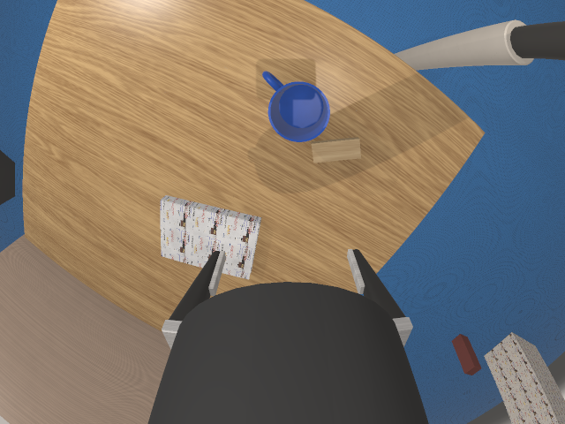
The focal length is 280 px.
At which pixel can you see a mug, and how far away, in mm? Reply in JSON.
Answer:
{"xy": [297, 109], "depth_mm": 443}

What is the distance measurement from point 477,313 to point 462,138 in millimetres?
2004

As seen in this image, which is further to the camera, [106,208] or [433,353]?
[433,353]

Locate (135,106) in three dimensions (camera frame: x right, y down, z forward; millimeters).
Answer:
(-284, -204, 461)

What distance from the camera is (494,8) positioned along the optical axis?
88.2 centimetres

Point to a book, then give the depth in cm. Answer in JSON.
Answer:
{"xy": [207, 234], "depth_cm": 53.9}

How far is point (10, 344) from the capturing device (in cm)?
40.6

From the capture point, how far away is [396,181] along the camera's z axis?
0.482 m

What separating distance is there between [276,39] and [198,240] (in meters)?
0.406

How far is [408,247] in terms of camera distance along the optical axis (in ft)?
5.023

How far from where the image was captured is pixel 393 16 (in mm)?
1015

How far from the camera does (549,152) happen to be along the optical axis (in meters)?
1.157

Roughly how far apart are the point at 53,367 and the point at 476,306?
2439 mm

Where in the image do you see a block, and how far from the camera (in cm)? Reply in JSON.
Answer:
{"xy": [335, 149], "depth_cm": 45.3}

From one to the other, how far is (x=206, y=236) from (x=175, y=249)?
0.284 feet

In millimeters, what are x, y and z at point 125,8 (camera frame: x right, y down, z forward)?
(-300, -390, 374)

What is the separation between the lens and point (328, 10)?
3.414 feet

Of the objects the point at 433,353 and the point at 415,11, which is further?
the point at 433,353

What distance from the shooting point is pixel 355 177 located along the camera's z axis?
1.599ft

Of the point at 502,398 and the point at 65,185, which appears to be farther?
the point at 502,398
